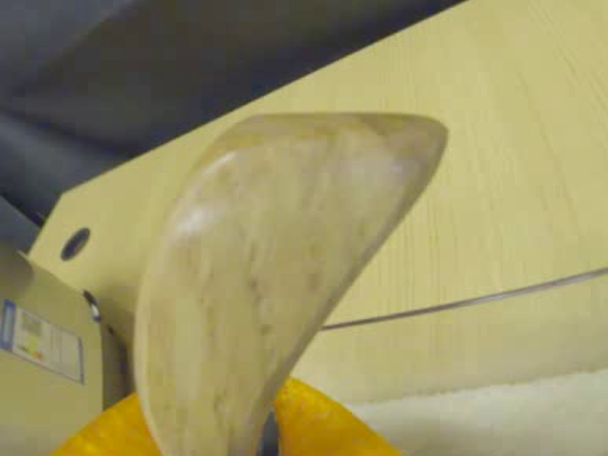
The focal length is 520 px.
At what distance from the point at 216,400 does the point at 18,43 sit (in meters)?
0.62

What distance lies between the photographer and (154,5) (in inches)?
17.90

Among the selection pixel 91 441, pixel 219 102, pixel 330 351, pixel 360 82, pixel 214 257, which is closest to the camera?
pixel 214 257

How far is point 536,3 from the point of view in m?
0.39

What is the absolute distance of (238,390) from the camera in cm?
7.9

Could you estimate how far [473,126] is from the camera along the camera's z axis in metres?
0.35

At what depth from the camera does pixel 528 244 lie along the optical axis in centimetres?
27.1

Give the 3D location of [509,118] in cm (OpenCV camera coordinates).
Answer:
(15.3, -8.4, 33.9)

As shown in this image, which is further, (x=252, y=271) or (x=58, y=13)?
(x=58, y=13)

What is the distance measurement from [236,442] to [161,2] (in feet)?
1.62

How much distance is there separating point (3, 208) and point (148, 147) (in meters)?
0.33

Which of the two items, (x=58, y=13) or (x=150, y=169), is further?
(x=150, y=169)

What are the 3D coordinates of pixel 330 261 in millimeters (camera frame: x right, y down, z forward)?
(4, 6, 74)

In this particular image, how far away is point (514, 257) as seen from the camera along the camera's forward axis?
0.27 metres

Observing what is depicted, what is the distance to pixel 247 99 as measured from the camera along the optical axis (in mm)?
565

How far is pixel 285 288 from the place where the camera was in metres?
0.07

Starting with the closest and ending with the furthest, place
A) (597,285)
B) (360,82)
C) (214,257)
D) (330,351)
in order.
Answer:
(214,257) → (597,285) → (330,351) → (360,82)

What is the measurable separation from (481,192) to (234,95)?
1.150ft

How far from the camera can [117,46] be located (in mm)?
508

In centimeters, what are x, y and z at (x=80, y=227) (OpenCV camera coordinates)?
(-29.4, 0.6, 62.4)

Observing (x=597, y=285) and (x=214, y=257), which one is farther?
(x=597, y=285)

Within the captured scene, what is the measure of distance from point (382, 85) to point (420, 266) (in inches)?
8.76
